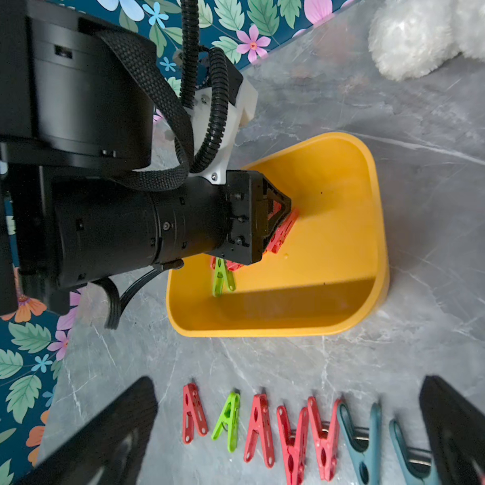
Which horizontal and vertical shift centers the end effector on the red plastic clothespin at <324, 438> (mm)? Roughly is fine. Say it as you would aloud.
right by thirty-six millimetres / down by one hundred fifty-six millimetres
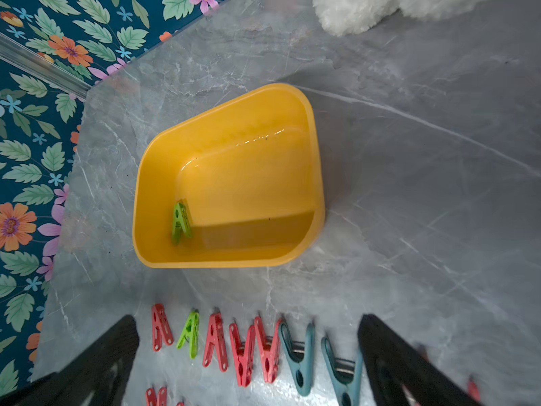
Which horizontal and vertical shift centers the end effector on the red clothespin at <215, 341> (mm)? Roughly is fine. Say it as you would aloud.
left by thirty-two millimetres / down by one hundred seventy-two millimetres
